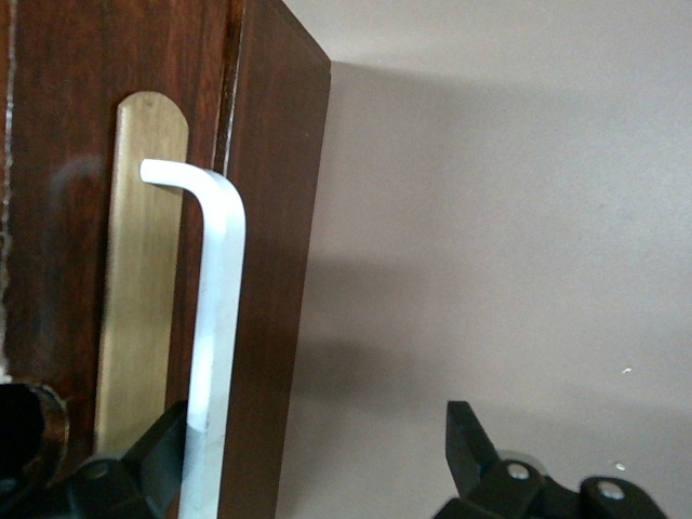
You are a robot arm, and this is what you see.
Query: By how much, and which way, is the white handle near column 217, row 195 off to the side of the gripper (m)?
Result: Left by 0.03 m
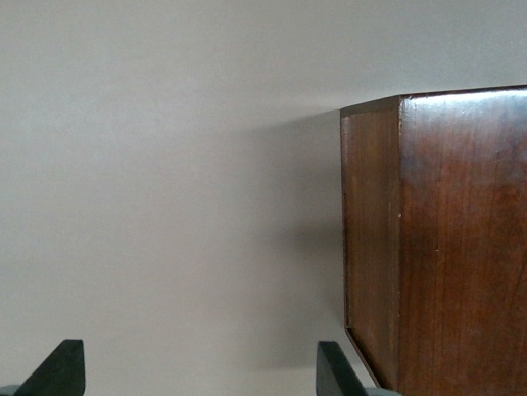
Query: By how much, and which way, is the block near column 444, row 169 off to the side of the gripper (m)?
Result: Right by 0.22 m
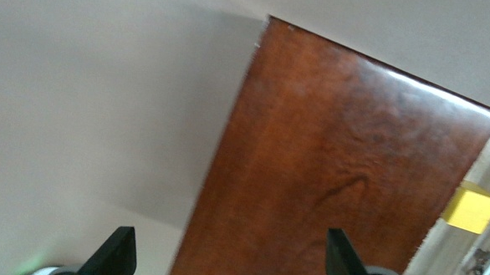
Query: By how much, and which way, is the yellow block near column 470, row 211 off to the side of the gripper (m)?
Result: Right by 0.28 m
